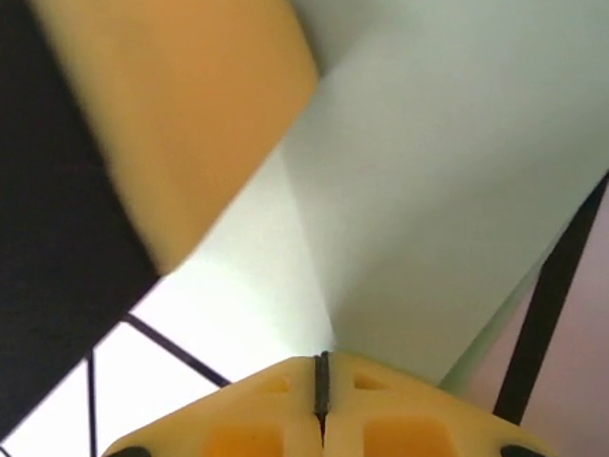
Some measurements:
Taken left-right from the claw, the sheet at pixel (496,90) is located 0.021m right.
